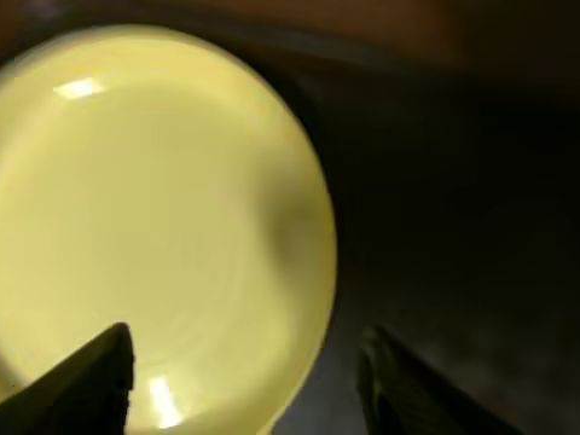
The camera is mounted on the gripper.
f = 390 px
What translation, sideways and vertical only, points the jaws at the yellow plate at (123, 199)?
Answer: left by 0.053 meters, up by 0.006 meters
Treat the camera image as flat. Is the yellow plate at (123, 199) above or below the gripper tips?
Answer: above
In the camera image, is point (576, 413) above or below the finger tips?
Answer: below
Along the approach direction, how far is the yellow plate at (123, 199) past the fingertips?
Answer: roughly 0.087 meters
